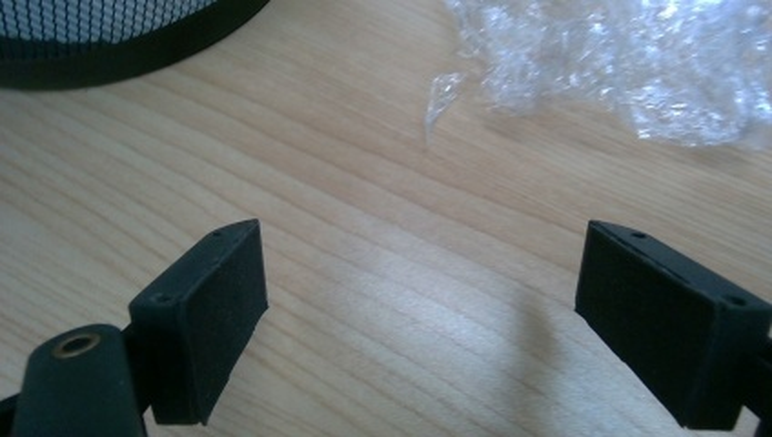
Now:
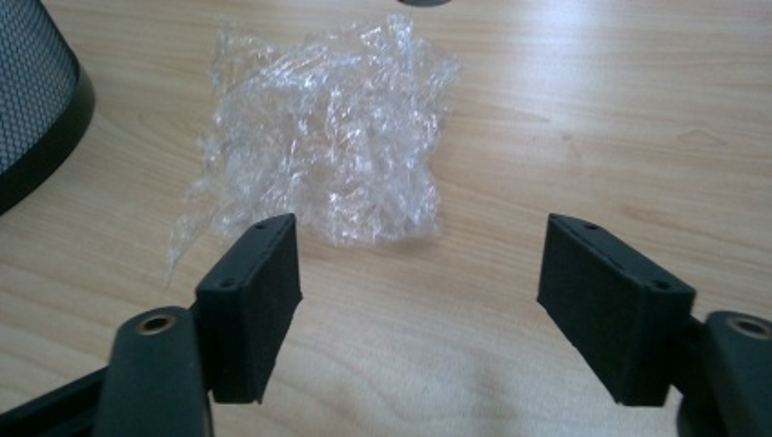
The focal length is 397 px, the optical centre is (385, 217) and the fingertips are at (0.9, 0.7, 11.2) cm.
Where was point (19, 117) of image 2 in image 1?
out of view
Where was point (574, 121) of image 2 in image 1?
out of view
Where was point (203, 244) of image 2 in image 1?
[459, 111]
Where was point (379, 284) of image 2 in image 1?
[681, 193]
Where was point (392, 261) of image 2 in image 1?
[692, 170]
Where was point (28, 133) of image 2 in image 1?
out of view
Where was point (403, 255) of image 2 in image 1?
[705, 166]
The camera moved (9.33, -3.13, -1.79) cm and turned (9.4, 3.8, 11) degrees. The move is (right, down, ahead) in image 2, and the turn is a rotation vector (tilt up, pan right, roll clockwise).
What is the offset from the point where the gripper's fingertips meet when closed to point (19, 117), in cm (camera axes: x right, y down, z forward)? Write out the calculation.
Match in image 1: out of view, so can't triangulate
Depth by eye ≈ 19.0 cm
Right of the camera ≈ -17.7 cm
Down from the camera ≈ -4.9 cm
From the fingertips = (right, down, depth) − fingertips = (-17.7, -4.9, 19.0) − (0.9, 0.7, 11.2) = (-18.6, -5.6, 7.8) cm
Would the fingertips close on that exact spot? no
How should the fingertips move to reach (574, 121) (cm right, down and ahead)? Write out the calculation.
Match in image 1: out of view, so can't triangulate
Depth by eye ≈ 21.1 cm
Right of the camera = (x − centre x) × depth ÷ focal length = (574 − 385) × 21.1 ÷ 397 = 10.0 cm
Down from the camera = (y − centre y) × depth ÷ focal length = (121 − 217) × 21.1 ÷ 397 = -5.1 cm
From the fingertips = (right, down, depth) − fingertips = (10.0, -5.1, 21.1) − (0.9, 0.7, 11.2) = (9.1, -5.8, 9.9) cm
Would the fingertips close on that exact spot? no
